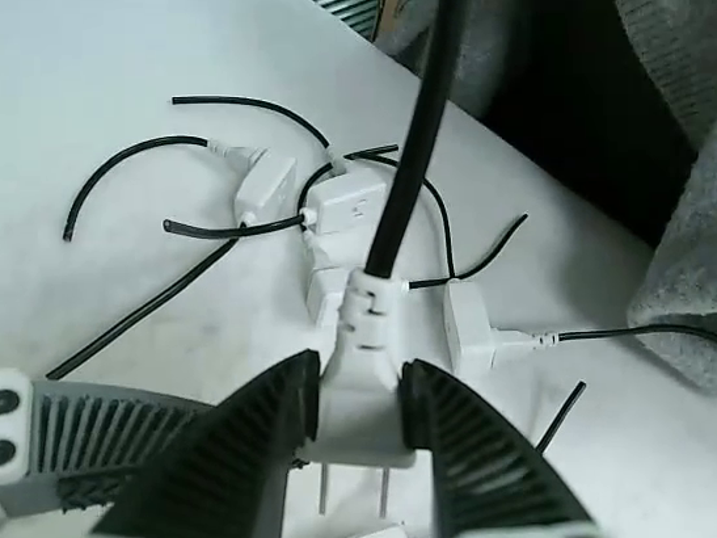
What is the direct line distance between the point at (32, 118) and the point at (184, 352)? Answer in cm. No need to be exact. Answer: 20 cm
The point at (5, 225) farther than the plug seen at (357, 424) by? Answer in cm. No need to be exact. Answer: 21 cm
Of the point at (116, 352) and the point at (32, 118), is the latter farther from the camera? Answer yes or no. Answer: Yes
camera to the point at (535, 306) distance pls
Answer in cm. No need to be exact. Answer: 37 cm
